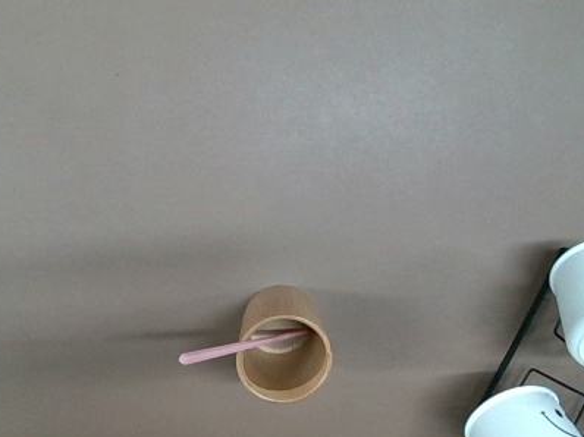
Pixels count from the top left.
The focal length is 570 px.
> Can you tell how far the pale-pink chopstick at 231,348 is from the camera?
47.4 centimeters.
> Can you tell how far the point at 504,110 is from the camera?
59.9 centimeters.
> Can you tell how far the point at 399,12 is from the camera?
58.5 centimeters.
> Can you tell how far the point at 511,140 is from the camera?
60.2 centimeters.
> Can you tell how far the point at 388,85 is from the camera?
59.1 centimeters.
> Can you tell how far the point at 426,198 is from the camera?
60.4 centimeters.
